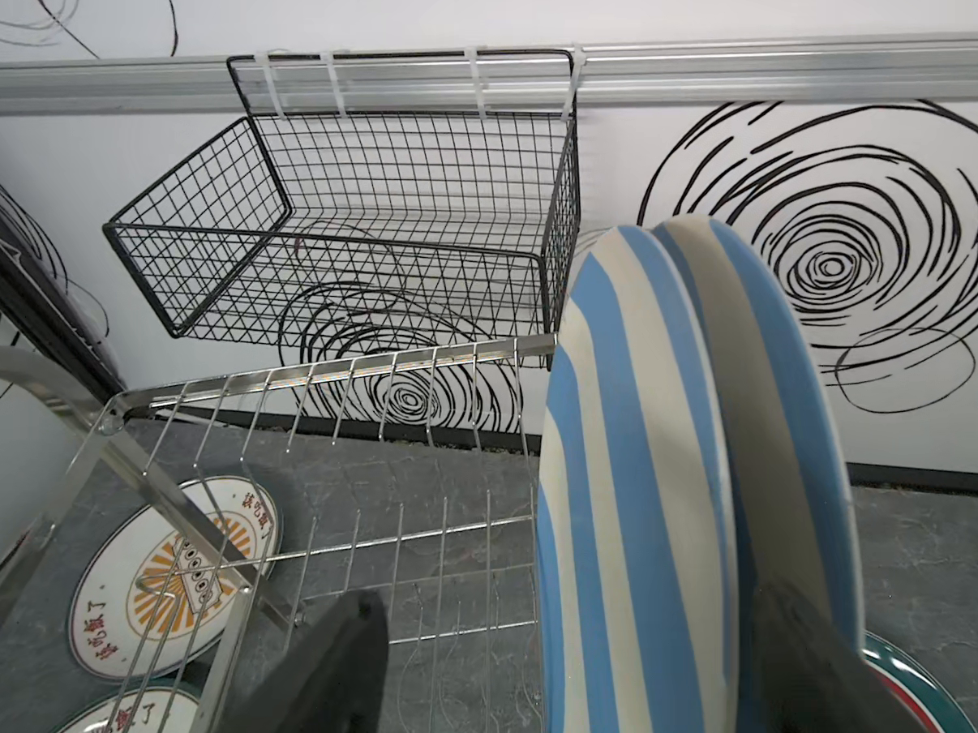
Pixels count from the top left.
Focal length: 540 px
1. My fingers vs the blue-white striped plate at pixel (641,662): how far apart, left to right?
(A) left by 0.023m
(B) right by 0.023m
(B)
2. What's the along-axis gap between the gripper tips and the blue-white striped plate at pixel (641,662)?
(A) 0.018m
(B) 0.035m
(C) 0.009m
(D) 0.004m
(B)
3. For the tool to point directly at the blue-white striped plate at pixel (641,662), does it move up or down in the camera picture?
(A) up
(B) down
(B)
